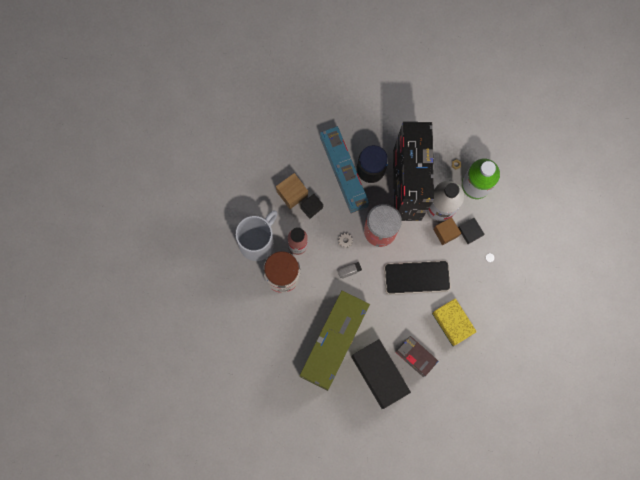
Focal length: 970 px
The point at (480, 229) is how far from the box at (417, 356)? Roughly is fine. Approximately 0.3m.
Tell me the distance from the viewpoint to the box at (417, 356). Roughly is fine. Around 2.1m.
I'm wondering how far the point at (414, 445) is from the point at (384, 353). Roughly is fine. Close to 0.2m.
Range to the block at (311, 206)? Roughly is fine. Depth: 2.1m.
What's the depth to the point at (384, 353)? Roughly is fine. 2.0m.
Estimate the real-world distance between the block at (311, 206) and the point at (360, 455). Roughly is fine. ~0.5m
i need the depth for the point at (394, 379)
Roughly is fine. 2.0m from the camera.
